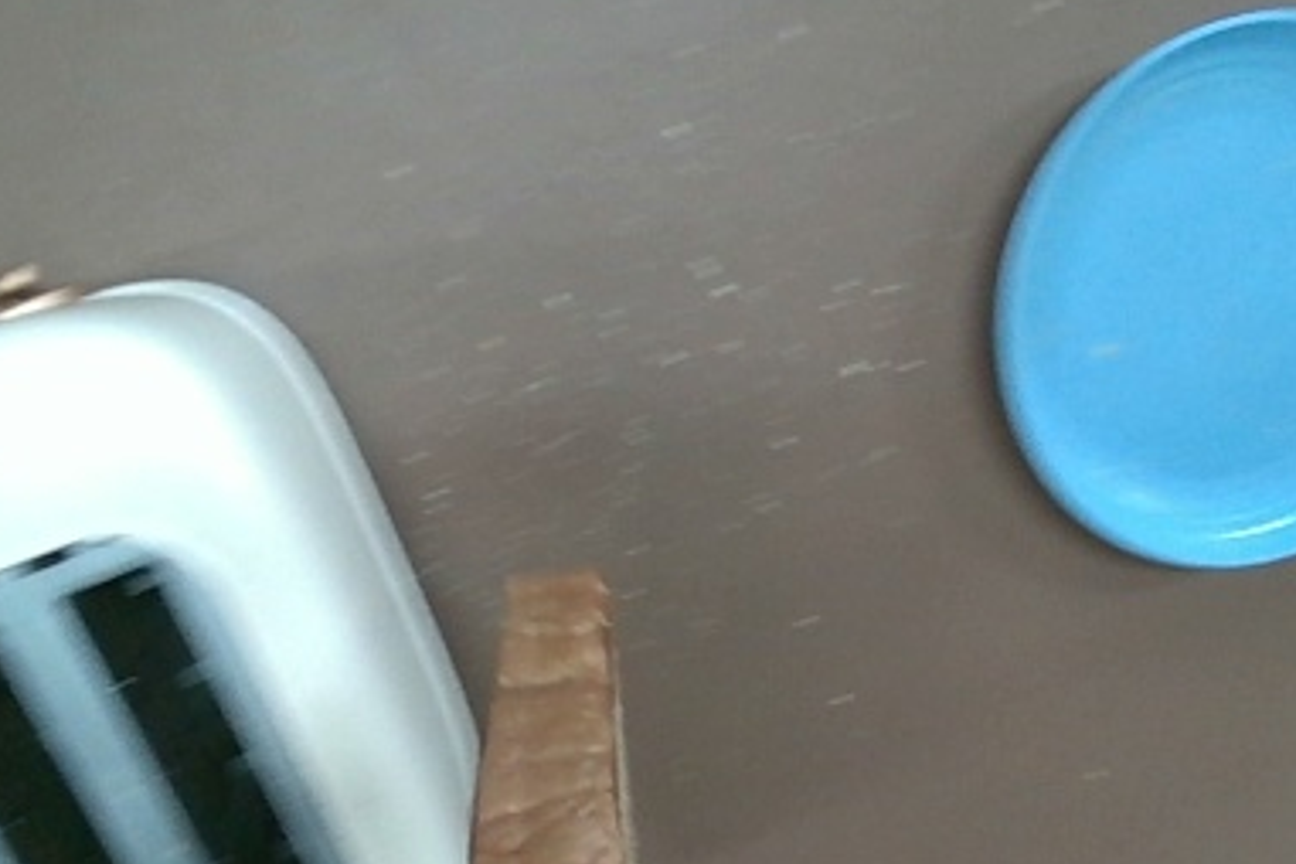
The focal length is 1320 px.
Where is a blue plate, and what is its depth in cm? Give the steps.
Position in the image: (1260, 250)
Edge pixels: (1253, 15), (1253, 562)
Size in pixels = 562 - 15 = 547 px
True size ≈ 19.7 cm
Distance = focal length · true size / size in pixels = 1320 · 19.7 / 547 = 47.5 cm
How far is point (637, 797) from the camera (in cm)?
51.5
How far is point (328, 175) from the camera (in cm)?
43.5
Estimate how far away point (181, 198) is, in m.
0.429
